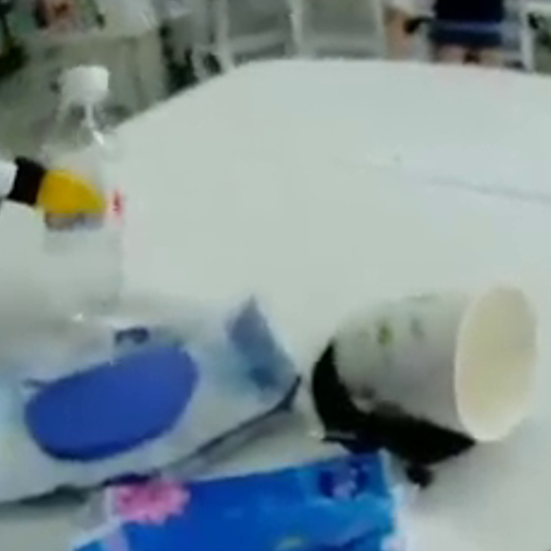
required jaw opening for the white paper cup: 5 centimetres
